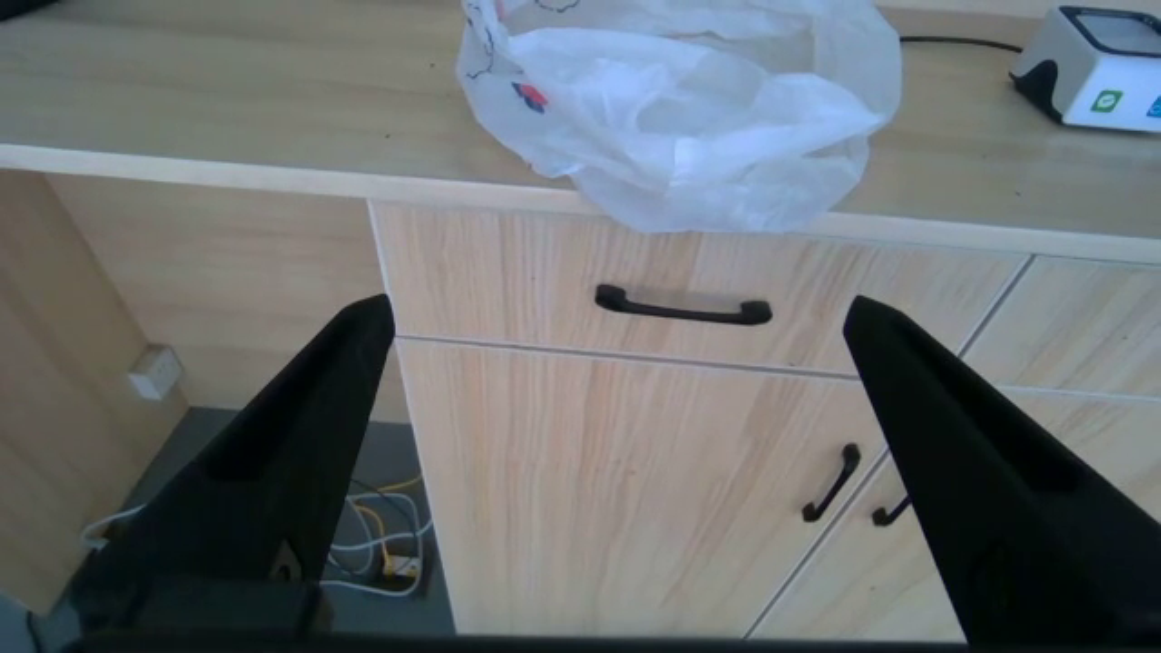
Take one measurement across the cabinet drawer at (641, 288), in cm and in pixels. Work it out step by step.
True size ~ 43.4 cm
Opposite edges: (387, 267), (980, 318)
Size in the image = sqrt((980 - 387)**2 + (318 - 267)**2) = 595 px
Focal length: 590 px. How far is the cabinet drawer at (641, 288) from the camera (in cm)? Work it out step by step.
Depth = focal length * true size / size in the image = 590 * 43.4 / 595 = 43.0 cm
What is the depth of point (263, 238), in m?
0.96
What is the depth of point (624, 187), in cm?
33.4
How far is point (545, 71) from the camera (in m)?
0.31
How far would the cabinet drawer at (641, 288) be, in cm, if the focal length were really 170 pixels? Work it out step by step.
Depth = focal length * true size / size in the image = 170 * 43.4 / 595 = 12.4 cm
